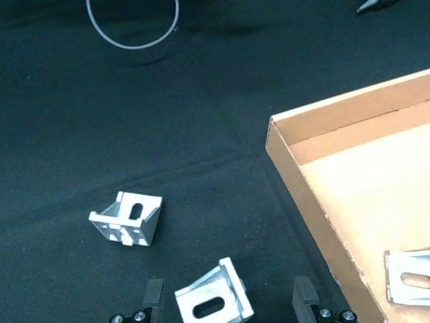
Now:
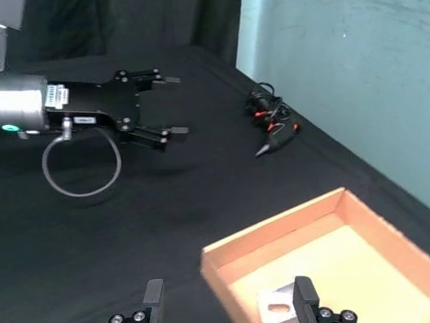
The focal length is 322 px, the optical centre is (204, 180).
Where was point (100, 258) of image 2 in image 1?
[151, 121]
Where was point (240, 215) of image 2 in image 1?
[324, 86]
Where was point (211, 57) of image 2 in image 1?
out of view
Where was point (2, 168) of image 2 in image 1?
[50, 18]
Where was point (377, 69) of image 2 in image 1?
out of view
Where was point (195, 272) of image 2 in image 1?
[258, 148]
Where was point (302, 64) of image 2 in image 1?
out of view
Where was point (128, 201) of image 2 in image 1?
[186, 60]
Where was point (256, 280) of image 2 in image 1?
[335, 164]
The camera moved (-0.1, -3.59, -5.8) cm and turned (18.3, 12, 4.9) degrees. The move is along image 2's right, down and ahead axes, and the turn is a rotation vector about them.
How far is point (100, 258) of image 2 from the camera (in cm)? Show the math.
Same point in image 1: (151, 121)
Lens distortion: small
Corrected for the turn = (151, 121) rotated by (-18.3, -12, -4.9) degrees = (77, 233)
Shift in y = 233 - 258 = -25 px
Pixels from centre = 233 - 180 = 53 px
Depth = (focal length × move down - pixels from centre × move ahead) / shift = (322 × (-3.59) - 53 × (-5.8)) / (-25) = (-1155.98 - (-307.4)) / (-25) = -848.58 / (-25) = 33.9 cm
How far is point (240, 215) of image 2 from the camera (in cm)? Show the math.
Same point in image 1: (324, 86)
Lens distortion: small
Corrected for the turn = (324, 86) rotated by (-18.3, -12, -4.9) degrees = (245, 187)
Shift in y = 187 - 215 = -28 px
Pixels from centre = 187 - 180 = 7 px
Depth = (focal length × move down - pixels from centre × move ahead) / shift = (322 × (-3.59) - 7 × (-5.8)) / (-28) = (-1155.98 - (-40.6)) / (-28) = -1115.38 / (-28) = 39.8 cm
